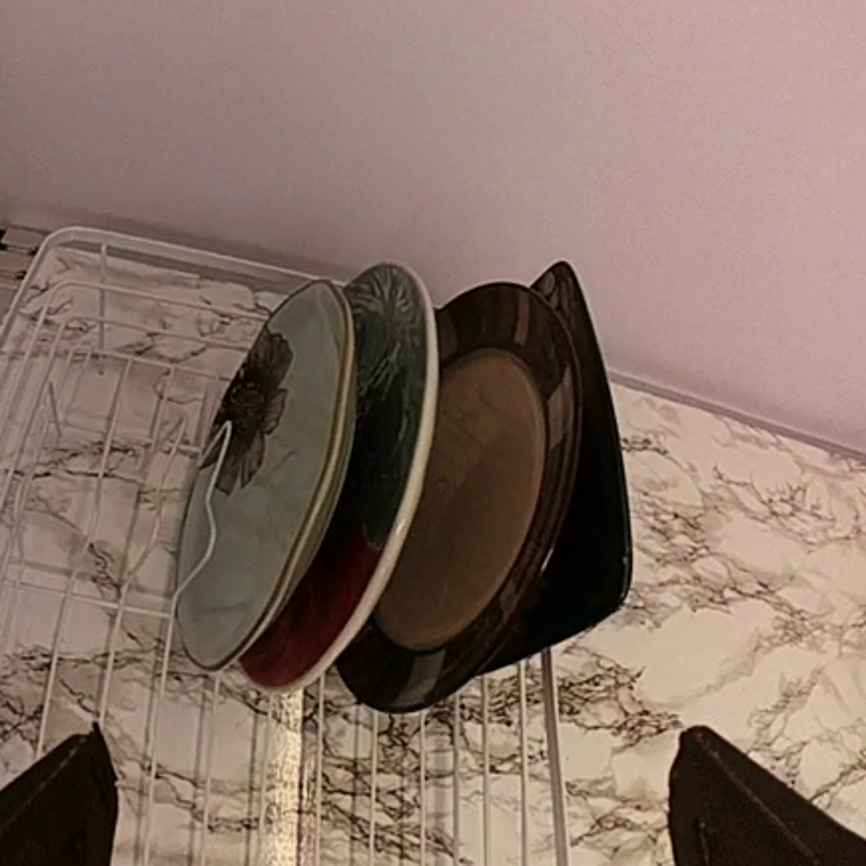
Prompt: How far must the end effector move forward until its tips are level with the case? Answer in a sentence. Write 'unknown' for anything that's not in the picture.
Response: unknown

Prompt: Would lining up on the squarer black plate at (593, 471) mean heading right? Reply YES or NO. Write 'unknown' for anything that's not in the picture.
Response: YES

Prompt: The pale green dish at (262, 471) within 40 centimetres of the fingers' ends? Reply YES or NO. Write 'unknown' for anything that's not in the picture.
Response: YES

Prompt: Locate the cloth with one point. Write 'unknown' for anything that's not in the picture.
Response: unknown

